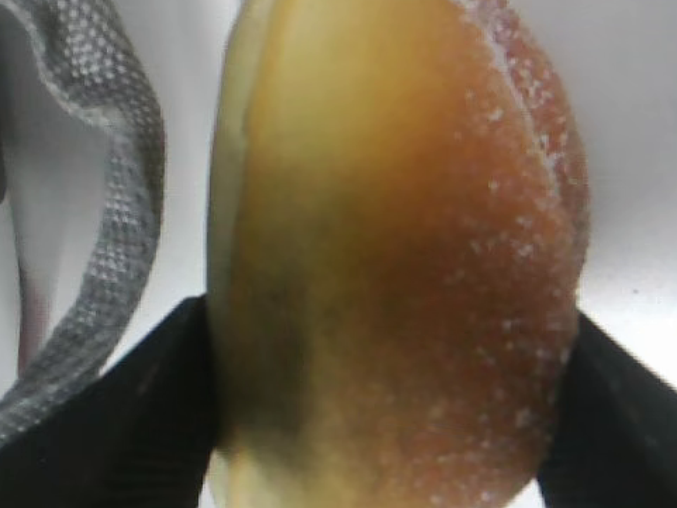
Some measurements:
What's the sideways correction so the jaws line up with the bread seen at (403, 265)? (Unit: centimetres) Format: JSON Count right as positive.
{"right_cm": 0.4}

